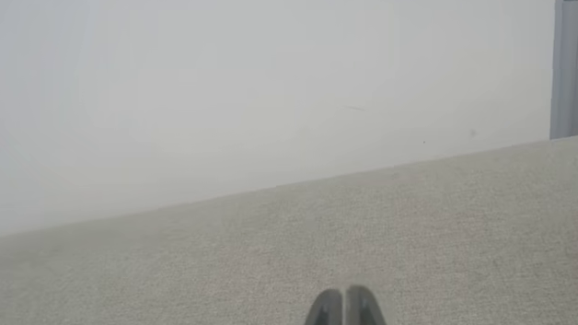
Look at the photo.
**Question:** Between the spot at (572, 249) and the spot at (214, 55), how far is it (centimetres)?
**Answer:** 49.0 centimetres

**Question:** Need to know if the spot at (565, 245) is further from the camera than the spot at (282, 147). Reply YES or NO.
**Answer:** NO

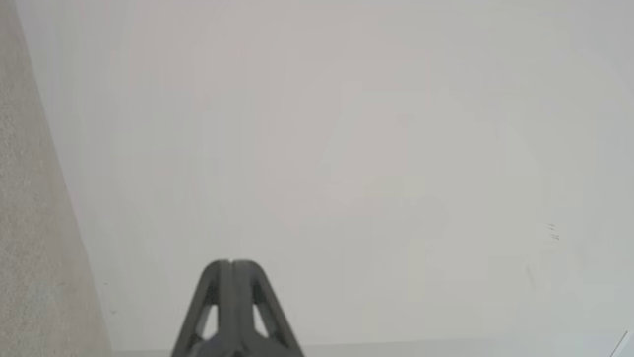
**Question:** Between the spot at (36, 252) and the spot at (277, 9), how far is it (centimetres)?
**Answer:** 33.8 centimetres

**Question:** Need to know if the spot at (77, 274) is further from the camera than the spot at (630, 102). Reply YES or NO.
**Answer:** NO

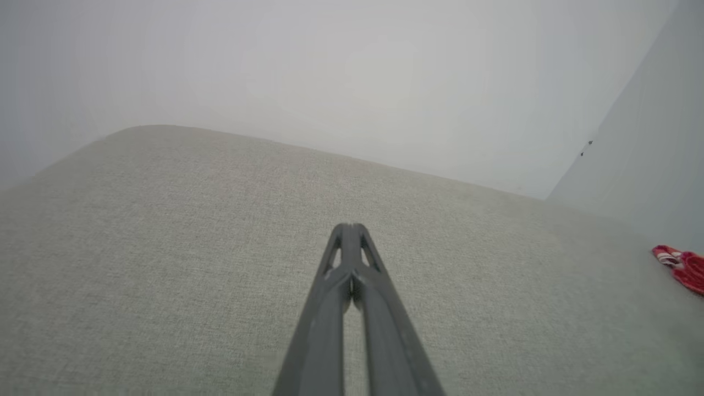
**Question:** Between the spot at (54, 365) and the spot at (349, 127), how far is it (centimetres)?
**Answer:** 59.4 centimetres

**Question:** Need to know if the spot at (349, 127) is further from the camera than the spot at (501, 179). Reply YES or NO.
**Answer:** NO

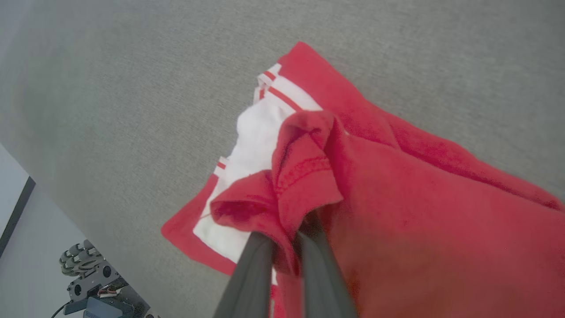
**Question:** Between the spot at (448, 19) and the spot at (102, 182), how far is it (centimetres)?
**Answer:** 34.3 centimetres

**Question:** Need to know if the spot at (132, 234) is further from the camera than the spot at (501, 148). Reply YES or NO.
**Answer:** YES

